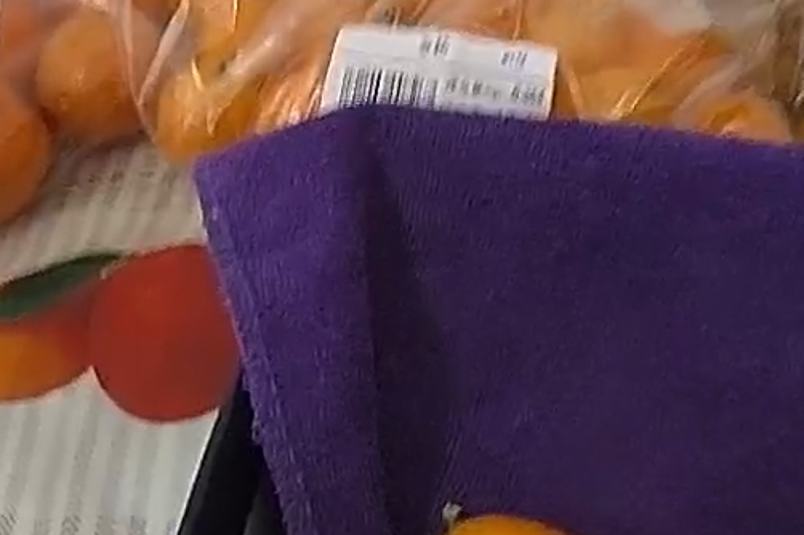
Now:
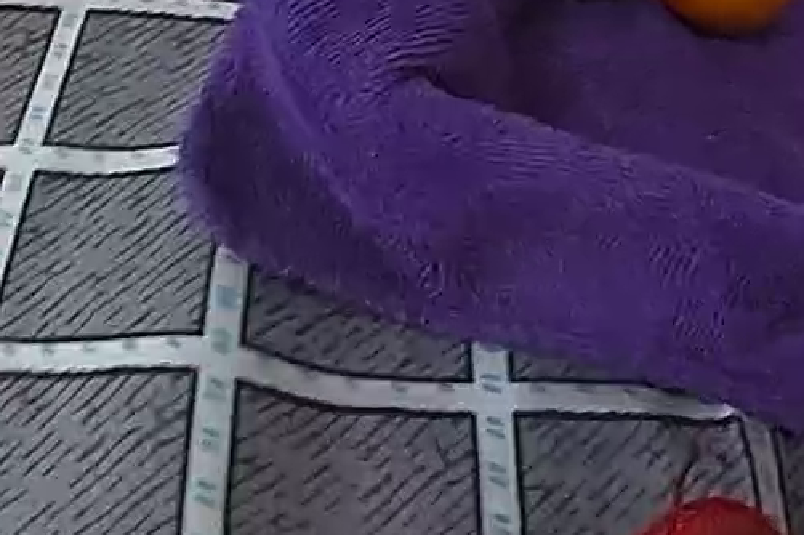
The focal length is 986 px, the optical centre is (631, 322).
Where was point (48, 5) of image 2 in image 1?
out of view
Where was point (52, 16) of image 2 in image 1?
out of view
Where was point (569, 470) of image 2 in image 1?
out of view
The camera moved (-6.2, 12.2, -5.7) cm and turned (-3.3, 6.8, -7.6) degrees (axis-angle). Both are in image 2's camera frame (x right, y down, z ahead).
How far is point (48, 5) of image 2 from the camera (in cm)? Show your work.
Match in image 1: out of view, so can't triangulate
Depth by eye ≈ 16.1 cm
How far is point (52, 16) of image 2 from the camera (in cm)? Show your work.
Match in image 1: out of view, so can't triangulate
Depth by eye ≈ 16.0 cm
